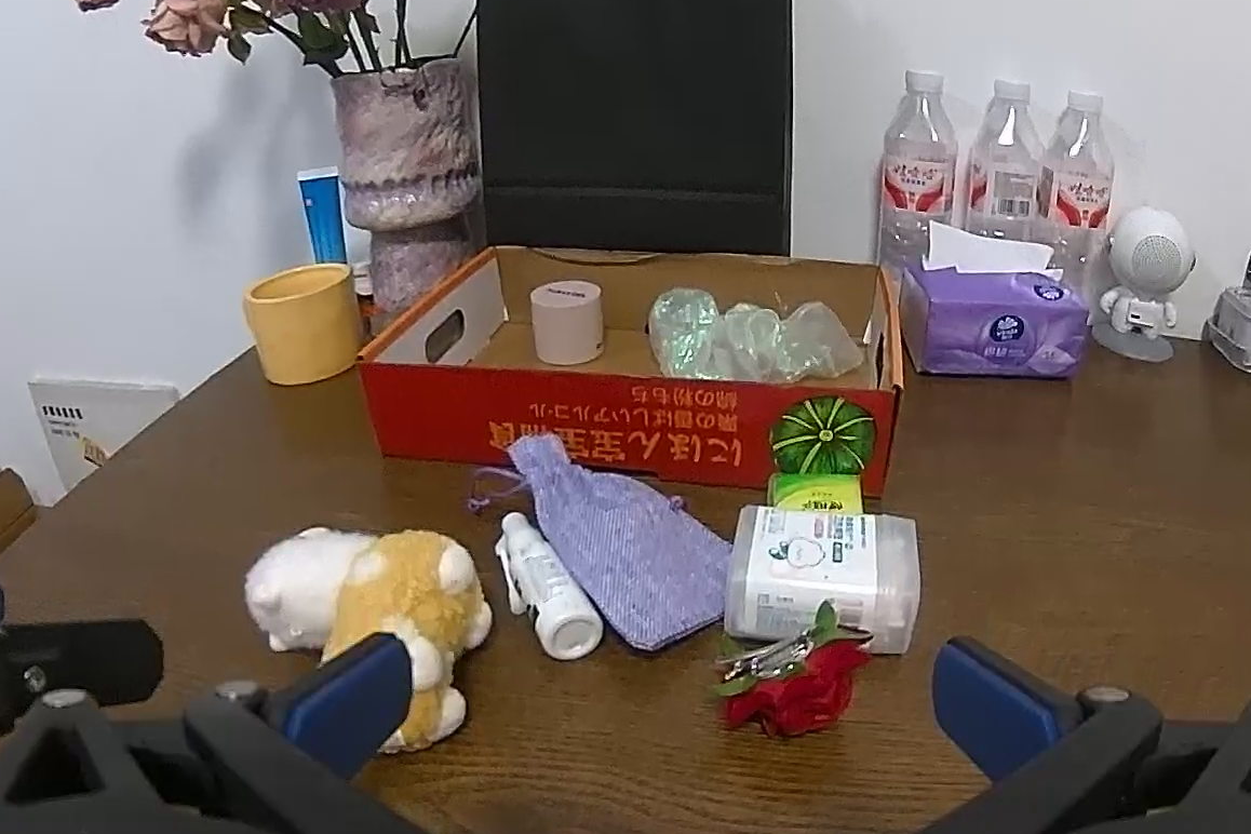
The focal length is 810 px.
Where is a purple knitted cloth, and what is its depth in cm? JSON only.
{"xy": [653, 572], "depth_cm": 36.4}
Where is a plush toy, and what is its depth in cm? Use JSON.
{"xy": [323, 587], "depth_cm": 32.0}
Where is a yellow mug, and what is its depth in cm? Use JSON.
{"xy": [305, 319], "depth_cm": 58.3}
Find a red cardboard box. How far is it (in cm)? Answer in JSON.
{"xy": [455, 381], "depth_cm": 46.0}
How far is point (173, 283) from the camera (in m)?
0.891
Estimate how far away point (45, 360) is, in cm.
101.7
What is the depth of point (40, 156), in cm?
83.1
